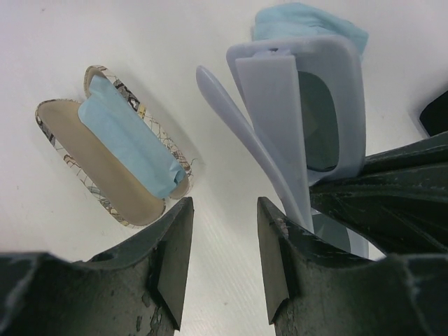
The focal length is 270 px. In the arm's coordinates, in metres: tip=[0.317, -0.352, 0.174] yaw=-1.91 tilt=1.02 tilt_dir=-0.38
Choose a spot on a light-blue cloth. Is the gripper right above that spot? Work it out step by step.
Light-blue cloth: pixel (106, 113)
Going straight down, the gripper lands at: (217, 204)
Error right in the picture ≈ -0.121 m
Error up in the picture ≈ 0.098 m
Picture right, in the arm's axes = (cos(yaw), sin(yaw)) = (cos(-1.91), sin(-1.91)) = (-0.333, -0.943)
Picture up, in the arm's axes = (-sin(yaw), cos(yaw)) = (0.943, -0.333)
Move = error right · picture right + error up · picture up = -0.121 · (-0.333, -0.943) + 0.098 · (0.943, -0.333) = (0.133, 0.081) m
Target = tip + move = (0.317, -0.352) + (0.133, 0.081) = (0.450, -0.271) m
Length of the move = √(0.133² + 0.081²) = 0.156 m
Lined up (within 0.02 m)? 0.156 ≥ 0.02, so no
